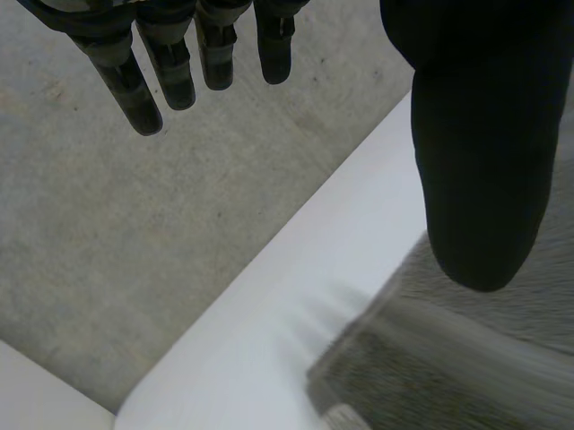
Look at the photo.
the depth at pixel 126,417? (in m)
approx. 0.519 m

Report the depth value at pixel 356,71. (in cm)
approx. 68.9 cm

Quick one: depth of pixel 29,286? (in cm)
approx. 53.2 cm

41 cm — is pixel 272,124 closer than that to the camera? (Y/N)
N

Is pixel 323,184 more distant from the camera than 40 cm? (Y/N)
Y

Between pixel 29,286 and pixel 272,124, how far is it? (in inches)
approx. 18.5 in

